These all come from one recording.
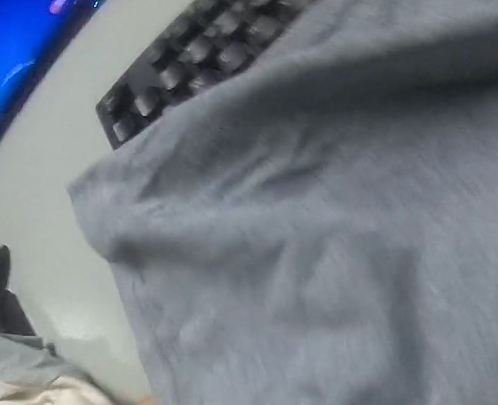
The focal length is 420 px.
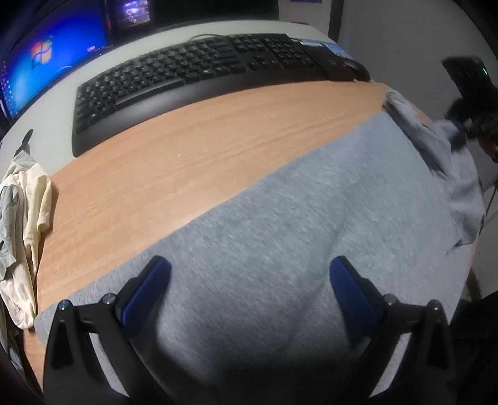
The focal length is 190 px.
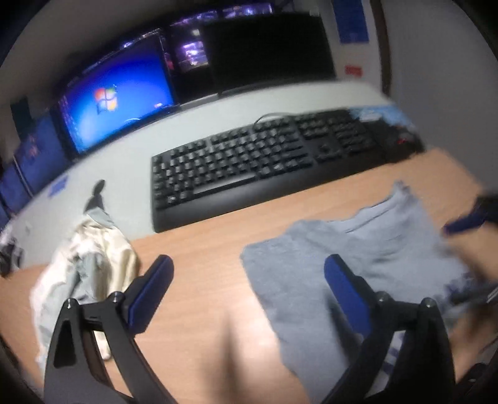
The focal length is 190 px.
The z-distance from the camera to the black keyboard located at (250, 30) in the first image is 18.6 cm.
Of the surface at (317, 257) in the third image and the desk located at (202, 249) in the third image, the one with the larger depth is the desk located at (202, 249) in the third image.
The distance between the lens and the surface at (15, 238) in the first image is 32.2 cm.
